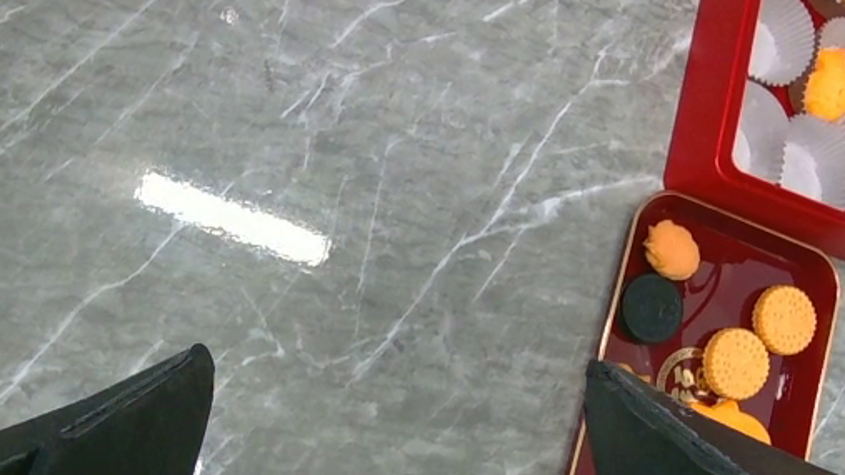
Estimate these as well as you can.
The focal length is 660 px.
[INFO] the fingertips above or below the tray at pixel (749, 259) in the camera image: below
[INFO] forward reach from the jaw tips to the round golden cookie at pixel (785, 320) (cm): 19.1
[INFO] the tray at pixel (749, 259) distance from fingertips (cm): 39.0
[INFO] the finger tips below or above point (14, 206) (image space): below
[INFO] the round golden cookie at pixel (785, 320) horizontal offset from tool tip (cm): 25.3 to the right
